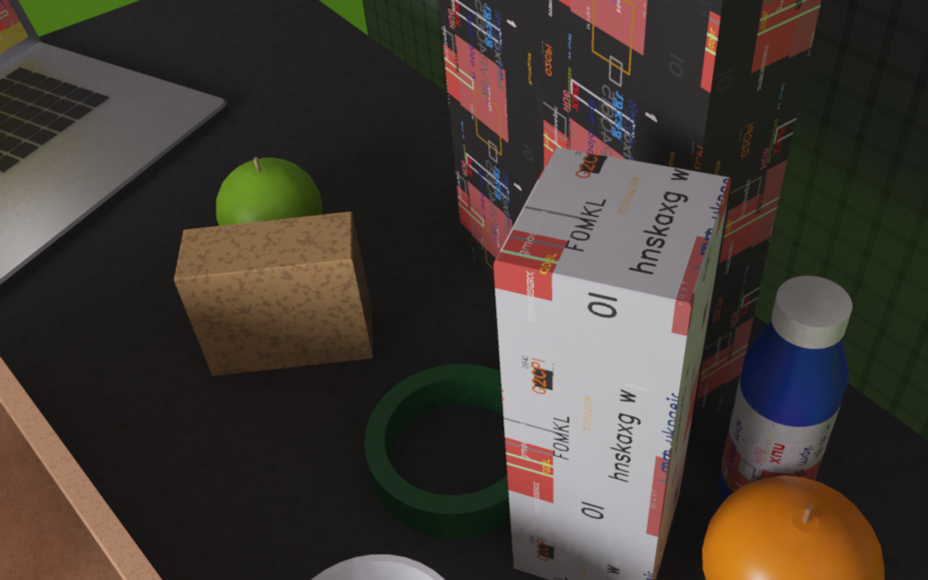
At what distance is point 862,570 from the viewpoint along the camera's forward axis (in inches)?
15.30

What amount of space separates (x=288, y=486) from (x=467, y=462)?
0.098 meters

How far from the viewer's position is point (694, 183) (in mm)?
340

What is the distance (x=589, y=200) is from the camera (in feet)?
1.108

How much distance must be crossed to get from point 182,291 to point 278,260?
0.056 meters

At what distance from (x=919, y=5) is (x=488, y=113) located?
0.246 m

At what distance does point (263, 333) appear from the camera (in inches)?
21.57

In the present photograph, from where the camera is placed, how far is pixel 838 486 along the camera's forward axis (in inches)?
19.15

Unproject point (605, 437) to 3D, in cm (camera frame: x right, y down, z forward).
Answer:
(5.5, 5.7, 36.3)

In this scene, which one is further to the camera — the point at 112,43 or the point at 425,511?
the point at 112,43

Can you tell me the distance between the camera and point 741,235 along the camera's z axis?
1.391ft

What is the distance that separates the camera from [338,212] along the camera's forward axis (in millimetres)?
673

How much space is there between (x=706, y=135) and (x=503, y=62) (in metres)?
0.142

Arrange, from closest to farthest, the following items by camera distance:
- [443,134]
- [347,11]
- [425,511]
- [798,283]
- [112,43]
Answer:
[798,283] < [425,511] < [443,134] < [112,43] < [347,11]

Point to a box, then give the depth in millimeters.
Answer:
(276,293), 526 millimeters

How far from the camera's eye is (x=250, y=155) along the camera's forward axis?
0.729 metres

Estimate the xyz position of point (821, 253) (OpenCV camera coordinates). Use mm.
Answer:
(255, -26, 670)

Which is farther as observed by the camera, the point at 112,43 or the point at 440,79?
the point at 440,79
